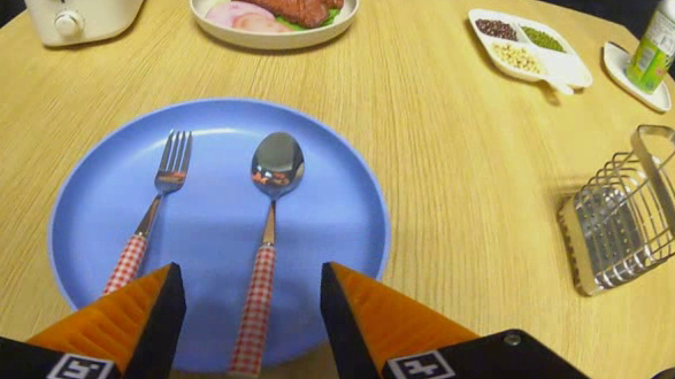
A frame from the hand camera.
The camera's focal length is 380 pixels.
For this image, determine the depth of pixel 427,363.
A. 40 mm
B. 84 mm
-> B
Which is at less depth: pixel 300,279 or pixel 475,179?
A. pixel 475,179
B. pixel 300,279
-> B
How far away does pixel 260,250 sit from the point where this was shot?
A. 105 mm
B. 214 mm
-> B
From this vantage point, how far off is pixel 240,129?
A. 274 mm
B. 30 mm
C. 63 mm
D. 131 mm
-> A
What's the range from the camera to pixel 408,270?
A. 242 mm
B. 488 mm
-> A
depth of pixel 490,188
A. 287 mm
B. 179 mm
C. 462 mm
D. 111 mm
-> A
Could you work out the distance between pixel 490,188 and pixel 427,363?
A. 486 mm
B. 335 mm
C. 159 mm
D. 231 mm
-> D
